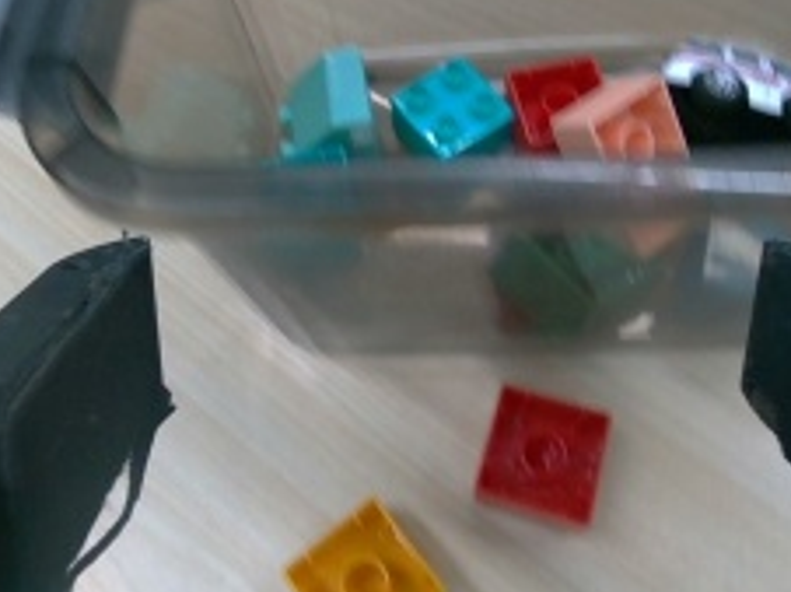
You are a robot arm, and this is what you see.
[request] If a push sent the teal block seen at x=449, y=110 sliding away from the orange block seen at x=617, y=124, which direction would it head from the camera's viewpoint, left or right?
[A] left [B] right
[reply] A
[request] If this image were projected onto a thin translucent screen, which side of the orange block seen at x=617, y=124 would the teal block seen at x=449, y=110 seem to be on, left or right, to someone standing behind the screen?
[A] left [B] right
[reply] B
